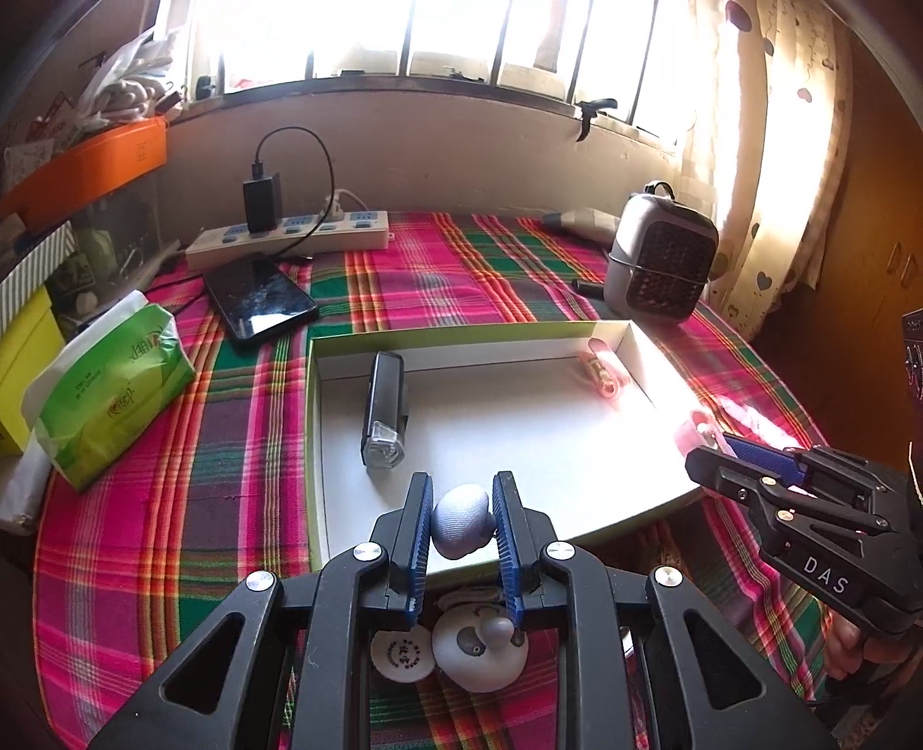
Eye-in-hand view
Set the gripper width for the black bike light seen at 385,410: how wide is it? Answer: 0.8 inches
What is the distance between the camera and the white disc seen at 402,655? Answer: 4.3 inches
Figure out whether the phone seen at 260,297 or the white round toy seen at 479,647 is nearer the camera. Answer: the white round toy
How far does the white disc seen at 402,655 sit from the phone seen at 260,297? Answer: 11.4 inches
